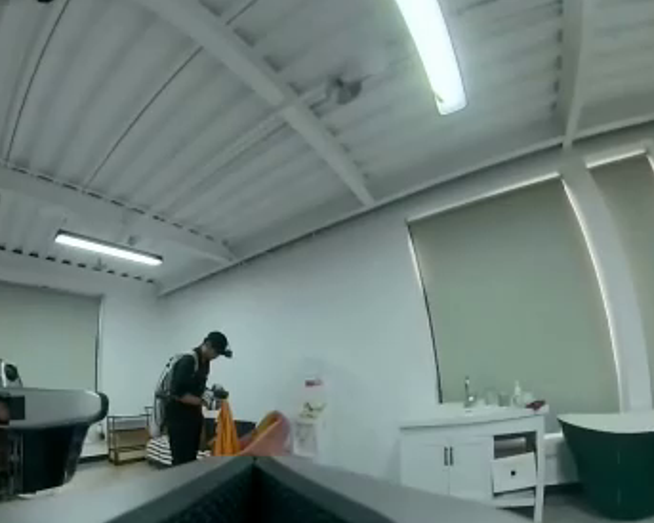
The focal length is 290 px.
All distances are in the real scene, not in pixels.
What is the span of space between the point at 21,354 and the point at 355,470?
4.52m

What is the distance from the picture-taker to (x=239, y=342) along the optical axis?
11.476 feet

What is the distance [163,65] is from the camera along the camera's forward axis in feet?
4.68

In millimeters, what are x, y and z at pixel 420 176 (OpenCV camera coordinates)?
(901, -812, 2814)

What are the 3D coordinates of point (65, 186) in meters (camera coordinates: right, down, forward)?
(-2.311, -0.813, 1.951)

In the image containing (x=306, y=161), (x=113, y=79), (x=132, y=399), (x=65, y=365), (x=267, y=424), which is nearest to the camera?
(x=113, y=79)

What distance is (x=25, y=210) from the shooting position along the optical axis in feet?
6.56

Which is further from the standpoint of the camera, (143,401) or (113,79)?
(143,401)

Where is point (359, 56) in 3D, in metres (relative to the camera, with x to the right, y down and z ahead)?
(0.215, -1.083, 1.439)

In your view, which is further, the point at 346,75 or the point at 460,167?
the point at 460,167

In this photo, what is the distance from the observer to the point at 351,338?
2937 millimetres

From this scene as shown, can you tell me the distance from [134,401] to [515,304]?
17.179 feet

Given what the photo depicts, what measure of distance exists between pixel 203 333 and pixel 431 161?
11.773 ft

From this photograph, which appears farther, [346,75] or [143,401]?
[143,401]

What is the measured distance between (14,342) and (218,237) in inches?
128.71

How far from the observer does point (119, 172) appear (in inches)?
81.63

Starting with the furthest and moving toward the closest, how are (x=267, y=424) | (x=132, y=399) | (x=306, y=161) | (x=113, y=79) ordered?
(x=132, y=399) > (x=306, y=161) > (x=267, y=424) > (x=113, y=79)

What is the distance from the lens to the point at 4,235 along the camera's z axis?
7.109 feet

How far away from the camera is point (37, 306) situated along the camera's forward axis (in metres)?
2.72

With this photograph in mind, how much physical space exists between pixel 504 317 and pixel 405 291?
0.94 meters

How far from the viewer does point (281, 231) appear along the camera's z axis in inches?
136.33

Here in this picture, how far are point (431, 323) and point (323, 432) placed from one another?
1441 mm

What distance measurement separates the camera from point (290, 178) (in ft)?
9.08
